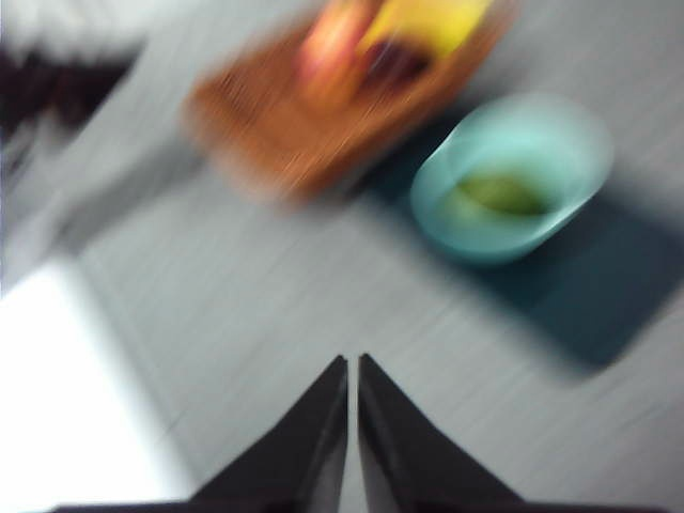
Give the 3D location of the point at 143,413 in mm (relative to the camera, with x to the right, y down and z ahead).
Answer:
(-158, 121, 371)

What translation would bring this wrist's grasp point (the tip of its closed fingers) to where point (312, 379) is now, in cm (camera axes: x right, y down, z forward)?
(-3.0, 6.5, 24.0)

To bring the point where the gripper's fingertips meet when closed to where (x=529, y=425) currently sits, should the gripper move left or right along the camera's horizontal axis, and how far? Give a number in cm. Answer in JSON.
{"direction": "right", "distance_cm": 11.8}

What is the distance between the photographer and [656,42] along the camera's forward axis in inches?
20.14

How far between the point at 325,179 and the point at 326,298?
0.12m

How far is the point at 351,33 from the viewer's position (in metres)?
0.47

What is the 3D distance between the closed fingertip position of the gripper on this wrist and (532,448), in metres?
0.24

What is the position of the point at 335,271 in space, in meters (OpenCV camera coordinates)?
(-0.013, 0.015, 0.416)

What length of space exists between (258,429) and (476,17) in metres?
0.39

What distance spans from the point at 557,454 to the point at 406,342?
0.404 ft

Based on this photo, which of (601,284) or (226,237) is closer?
(601,284)

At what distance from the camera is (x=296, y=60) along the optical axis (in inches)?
20.74

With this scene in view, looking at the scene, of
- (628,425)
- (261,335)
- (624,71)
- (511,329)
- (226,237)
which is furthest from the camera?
(624,71)

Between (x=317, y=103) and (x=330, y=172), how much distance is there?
116mm

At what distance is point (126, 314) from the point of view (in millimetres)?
427

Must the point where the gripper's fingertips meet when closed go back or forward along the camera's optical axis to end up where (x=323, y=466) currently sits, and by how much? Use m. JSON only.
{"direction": "back", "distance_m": 0.040}

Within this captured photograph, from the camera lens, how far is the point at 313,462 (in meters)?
0.07

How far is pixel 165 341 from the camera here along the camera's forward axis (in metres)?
0.40

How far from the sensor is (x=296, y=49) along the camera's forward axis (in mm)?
519

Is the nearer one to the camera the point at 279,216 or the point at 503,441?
the point at 503,441

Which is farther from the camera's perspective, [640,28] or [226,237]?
[640,28]

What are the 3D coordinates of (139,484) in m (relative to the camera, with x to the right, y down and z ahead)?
(-0.148, 0.161, 0.340)

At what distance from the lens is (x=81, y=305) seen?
44.0cm

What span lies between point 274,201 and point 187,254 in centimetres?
9.6

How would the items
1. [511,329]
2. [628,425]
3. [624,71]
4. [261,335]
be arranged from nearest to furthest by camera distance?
[628,425], [511,329], [261,335], [624,71]

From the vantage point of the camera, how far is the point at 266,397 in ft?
1.19

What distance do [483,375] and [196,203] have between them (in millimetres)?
323
